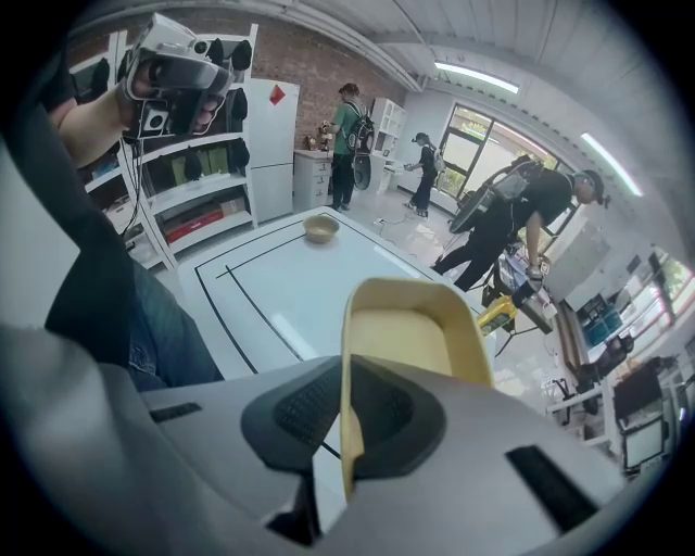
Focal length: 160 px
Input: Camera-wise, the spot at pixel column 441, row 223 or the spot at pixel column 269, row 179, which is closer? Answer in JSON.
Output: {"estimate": "spot at pixel column 269, row 179"}
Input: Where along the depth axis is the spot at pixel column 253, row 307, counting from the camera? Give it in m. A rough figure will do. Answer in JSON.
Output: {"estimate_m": 0.3}
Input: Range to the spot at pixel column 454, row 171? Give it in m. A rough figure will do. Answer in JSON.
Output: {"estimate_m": 3.1}
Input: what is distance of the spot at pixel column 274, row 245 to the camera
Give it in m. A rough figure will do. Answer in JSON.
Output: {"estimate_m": 0.5}
